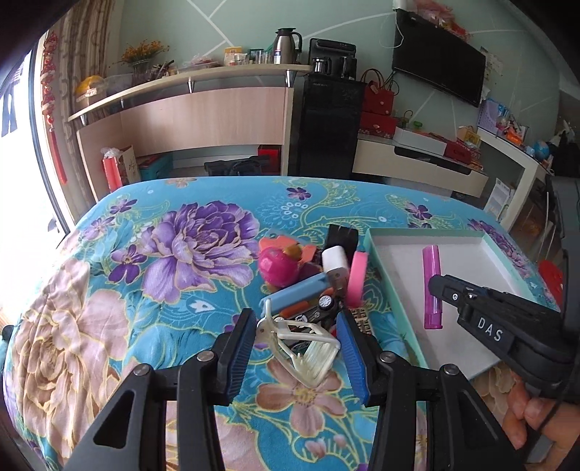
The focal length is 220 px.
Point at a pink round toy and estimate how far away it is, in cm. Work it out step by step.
Location: (278, 269)
Edges: (259, 255), (296, 281)
Span in pixels = √((296 - 259)² + (281 - 255)²) = 45 px
Actual span ≈ 4.1 cm
Depth = focal length × actual span / span in pixels = 220 × 4.1 / 45 = 20.0 cm
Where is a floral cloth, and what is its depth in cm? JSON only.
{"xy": [156, 274], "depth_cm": 24.7}
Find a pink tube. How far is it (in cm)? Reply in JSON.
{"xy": [431, 265], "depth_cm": 16.9}
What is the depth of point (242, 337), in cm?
9.0
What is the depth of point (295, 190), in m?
0.405
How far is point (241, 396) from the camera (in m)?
0.157
